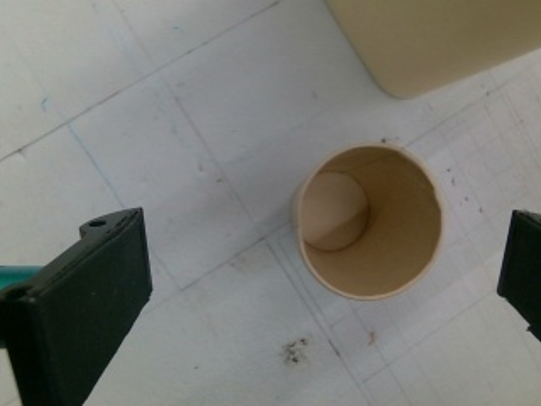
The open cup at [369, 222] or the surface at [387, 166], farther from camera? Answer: open cup at [369, 222]
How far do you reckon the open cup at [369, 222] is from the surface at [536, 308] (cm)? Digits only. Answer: 16.4
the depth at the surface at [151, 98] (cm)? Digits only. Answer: 23.3
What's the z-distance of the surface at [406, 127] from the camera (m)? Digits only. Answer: 0.249
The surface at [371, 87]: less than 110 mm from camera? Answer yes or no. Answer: No.
